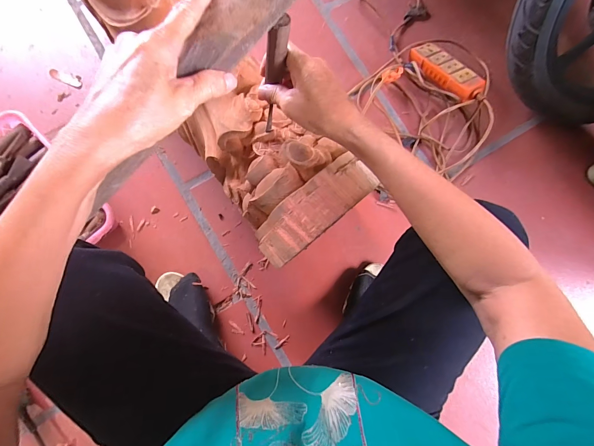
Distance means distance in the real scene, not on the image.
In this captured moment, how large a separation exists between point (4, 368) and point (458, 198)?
1.314ft

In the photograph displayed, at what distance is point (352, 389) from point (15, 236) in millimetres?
292

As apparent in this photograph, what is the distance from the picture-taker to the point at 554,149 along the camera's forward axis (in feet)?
2.47

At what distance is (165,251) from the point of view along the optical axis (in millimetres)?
685

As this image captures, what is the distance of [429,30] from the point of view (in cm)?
77.5

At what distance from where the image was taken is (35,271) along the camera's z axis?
23.1cm

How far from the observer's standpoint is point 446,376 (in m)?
0.40

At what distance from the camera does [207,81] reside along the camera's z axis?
0.26 metres

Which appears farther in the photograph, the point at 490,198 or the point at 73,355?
the point at 490,198

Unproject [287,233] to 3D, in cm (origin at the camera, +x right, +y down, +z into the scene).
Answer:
(-1.2, 1.4, 41.2)

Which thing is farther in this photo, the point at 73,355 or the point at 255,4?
the point at 73,355

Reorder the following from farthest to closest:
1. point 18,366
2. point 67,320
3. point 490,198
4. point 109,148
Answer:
point 490,198 > point 67,320 > point 18,366 > point 109,148

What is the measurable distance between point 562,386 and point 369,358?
24.3cm

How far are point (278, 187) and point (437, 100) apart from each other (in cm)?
53.5

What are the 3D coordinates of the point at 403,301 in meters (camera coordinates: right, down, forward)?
(0.129, 0.095, 0.382)

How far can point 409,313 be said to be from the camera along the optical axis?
37.9cm

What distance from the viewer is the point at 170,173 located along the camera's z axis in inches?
27.87

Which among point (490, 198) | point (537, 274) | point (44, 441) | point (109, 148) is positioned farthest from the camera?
point (490, 198)

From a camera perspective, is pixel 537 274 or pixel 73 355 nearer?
pixel 537 274

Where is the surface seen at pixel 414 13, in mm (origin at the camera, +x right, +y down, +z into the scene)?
(291, -517, 774)

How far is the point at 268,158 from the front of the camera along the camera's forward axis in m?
0.43

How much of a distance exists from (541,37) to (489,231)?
1.767 feet

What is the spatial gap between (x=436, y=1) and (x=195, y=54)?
80.3cm
